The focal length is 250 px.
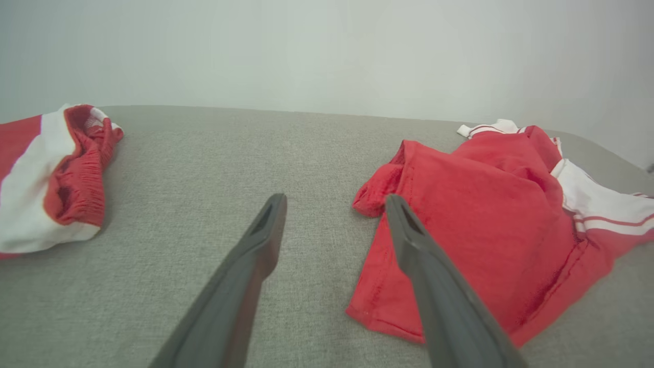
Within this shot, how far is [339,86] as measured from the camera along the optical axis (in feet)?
1.90

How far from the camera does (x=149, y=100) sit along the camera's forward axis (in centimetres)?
53.1

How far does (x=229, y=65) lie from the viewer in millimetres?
518

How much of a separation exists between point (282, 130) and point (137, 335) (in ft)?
0.87

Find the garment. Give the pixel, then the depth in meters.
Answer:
(474, 214), 0.202 meters

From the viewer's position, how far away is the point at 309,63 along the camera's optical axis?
53.9cm

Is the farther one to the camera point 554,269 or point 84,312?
point 554,269

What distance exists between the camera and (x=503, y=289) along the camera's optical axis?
0.17m

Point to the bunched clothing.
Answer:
[50,174]

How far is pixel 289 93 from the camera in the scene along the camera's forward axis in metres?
0.57

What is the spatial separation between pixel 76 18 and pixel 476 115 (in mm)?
925

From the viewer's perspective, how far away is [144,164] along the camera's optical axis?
0.25 meters

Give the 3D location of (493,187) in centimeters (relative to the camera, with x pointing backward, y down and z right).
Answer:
(-21.2, -0.6, 14.6)

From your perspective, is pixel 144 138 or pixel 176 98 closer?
pixel 144 138

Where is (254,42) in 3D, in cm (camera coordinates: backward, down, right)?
(-49.9, -31.5, -15.0)

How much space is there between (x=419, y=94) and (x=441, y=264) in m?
0.64

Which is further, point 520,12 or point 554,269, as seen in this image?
point 520,12

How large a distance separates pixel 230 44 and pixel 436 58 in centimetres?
46.2

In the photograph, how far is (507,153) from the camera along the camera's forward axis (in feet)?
0.96
